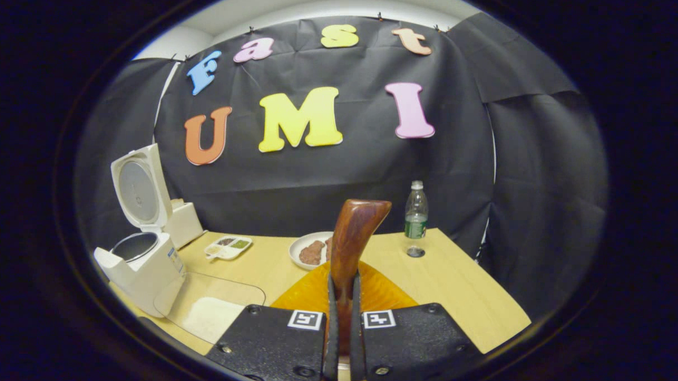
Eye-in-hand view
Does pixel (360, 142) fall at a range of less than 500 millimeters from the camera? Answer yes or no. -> No
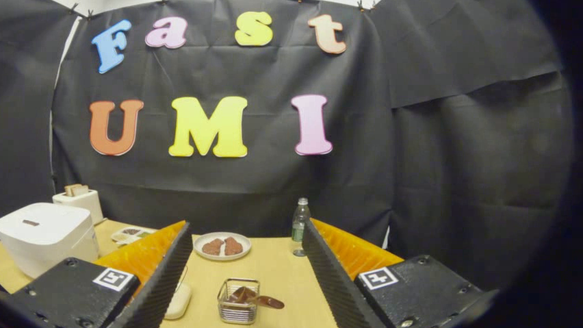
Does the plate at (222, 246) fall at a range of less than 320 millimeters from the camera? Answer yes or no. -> No
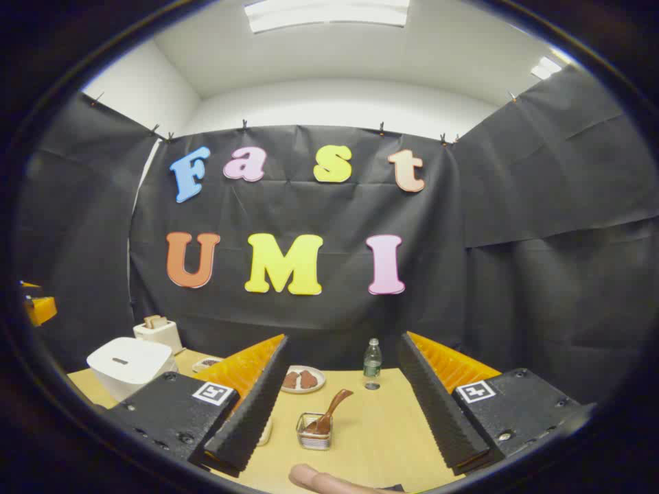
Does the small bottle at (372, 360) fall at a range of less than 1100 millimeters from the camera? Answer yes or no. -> Yes
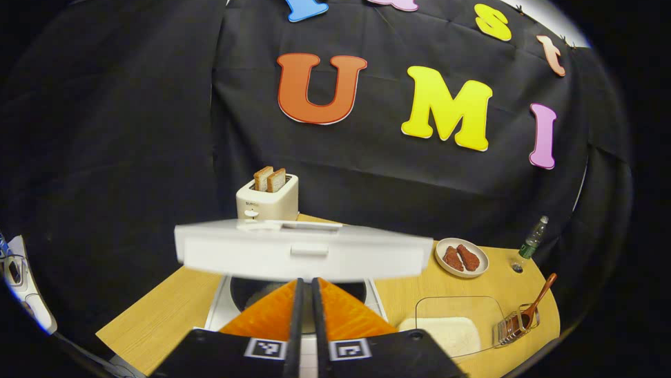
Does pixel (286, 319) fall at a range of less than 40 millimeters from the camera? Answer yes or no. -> No
